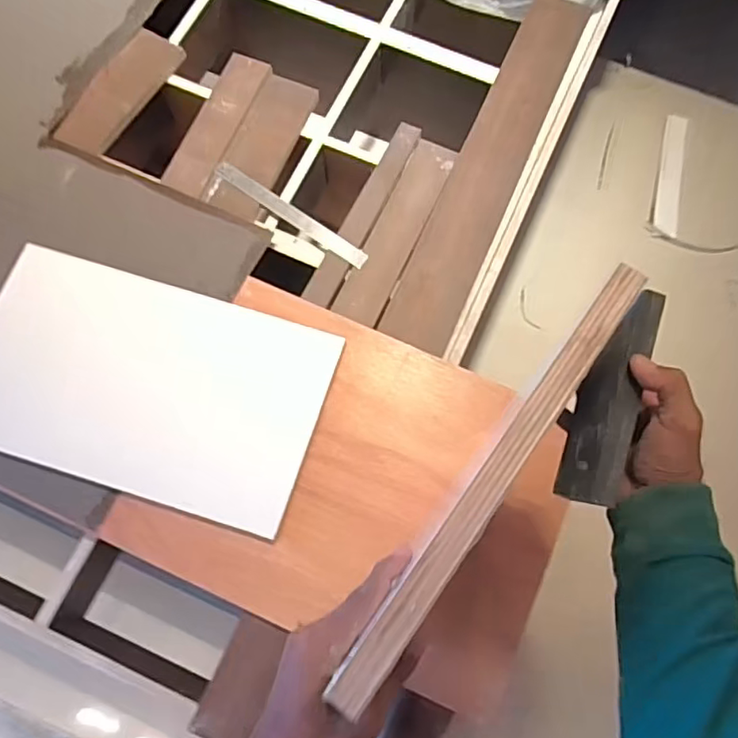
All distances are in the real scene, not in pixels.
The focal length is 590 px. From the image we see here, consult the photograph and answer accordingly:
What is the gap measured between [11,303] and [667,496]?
3.260 feet

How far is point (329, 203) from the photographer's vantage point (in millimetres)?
1139

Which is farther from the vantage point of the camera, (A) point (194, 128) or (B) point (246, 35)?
(B) point (246, 35)

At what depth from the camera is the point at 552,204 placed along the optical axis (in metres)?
1.418

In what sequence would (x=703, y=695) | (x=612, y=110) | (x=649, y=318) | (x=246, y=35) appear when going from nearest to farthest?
(x=703, y=695) → (x=649, y=318) → (x=246, y=35) → (x=612, y=110)

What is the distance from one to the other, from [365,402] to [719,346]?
0.936m

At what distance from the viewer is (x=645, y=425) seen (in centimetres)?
44.0

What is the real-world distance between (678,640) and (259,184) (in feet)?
3.090

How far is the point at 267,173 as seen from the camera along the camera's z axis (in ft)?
3.538

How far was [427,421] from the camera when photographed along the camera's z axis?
3.078 ft

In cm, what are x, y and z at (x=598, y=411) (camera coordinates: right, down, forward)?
(18.5, 3.4, 46.2)

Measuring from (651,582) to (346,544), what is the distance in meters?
0.568

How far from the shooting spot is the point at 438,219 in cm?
103.0

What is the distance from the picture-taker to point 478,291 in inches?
39.48

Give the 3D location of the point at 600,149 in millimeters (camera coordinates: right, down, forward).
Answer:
(576, -544, 1440)

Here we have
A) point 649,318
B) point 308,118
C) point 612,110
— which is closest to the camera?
point 649,318

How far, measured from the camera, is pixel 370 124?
1.417m

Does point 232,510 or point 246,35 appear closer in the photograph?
point 232,510

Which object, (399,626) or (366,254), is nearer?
(399,626)

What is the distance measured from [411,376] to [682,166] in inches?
38.64

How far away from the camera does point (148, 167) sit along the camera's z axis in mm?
1167

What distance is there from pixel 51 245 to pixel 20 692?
82.3 cm

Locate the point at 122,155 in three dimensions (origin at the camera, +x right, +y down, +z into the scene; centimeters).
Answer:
(-45.8, -39.7, 113.3)
